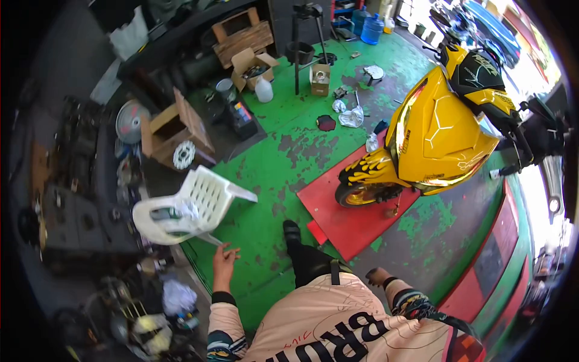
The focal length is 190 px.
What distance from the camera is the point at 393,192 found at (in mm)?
896

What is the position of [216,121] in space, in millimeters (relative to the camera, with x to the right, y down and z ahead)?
(-732, -516, 1610)

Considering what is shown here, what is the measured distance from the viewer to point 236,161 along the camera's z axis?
153.5 centimetres

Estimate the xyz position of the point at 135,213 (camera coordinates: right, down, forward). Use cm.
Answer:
(-80.1, 18.9, 67.0)

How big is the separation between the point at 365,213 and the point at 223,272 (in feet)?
3.250

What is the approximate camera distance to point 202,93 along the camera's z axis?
1724mm

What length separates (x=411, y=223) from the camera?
1269mm

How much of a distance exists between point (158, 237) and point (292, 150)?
1174 mm

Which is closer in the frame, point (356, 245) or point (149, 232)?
point (149, 232)

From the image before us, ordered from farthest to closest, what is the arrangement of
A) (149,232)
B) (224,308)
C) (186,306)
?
(186,306), (149,232), (224,308)

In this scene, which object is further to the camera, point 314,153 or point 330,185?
point 314,153

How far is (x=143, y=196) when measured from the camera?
4.196 ft

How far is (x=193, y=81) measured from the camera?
1.584 meters

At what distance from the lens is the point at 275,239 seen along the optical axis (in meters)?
1.290

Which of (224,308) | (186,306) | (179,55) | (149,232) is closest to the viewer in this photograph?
(224,308)

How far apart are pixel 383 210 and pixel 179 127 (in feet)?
6.343

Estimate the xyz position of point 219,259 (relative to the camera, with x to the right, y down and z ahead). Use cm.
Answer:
(-21.8, 24.8, 47.9)

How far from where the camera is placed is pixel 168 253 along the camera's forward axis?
113.8cm

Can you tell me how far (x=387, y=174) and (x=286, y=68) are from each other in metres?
1.557

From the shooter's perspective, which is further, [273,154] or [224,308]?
[273,154]

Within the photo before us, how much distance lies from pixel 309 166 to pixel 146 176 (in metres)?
1.627

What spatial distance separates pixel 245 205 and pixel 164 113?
101.4 cm

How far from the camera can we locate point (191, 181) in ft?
3.514
